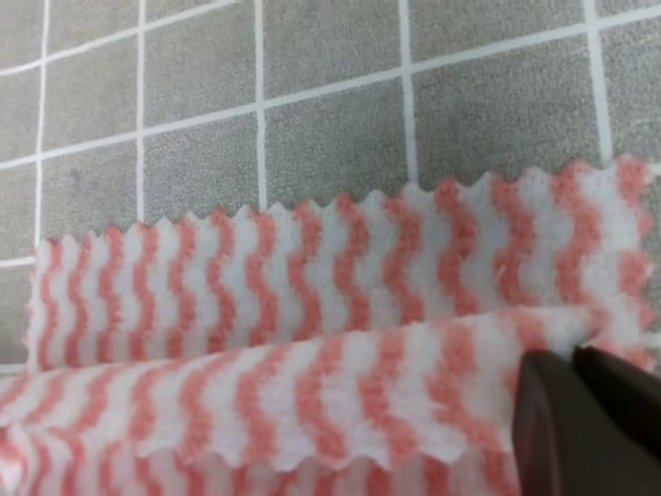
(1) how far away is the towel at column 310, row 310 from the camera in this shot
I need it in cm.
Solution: Roughly 17.7 centimetres
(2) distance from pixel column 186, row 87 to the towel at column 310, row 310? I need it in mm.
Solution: Roughly 91 millimetres
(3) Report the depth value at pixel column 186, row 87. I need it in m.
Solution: Roughly 0.212 metres
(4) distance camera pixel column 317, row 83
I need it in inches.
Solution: Roughly 7.5 inches
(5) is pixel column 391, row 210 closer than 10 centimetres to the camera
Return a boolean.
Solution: False
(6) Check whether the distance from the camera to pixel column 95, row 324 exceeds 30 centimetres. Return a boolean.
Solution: False
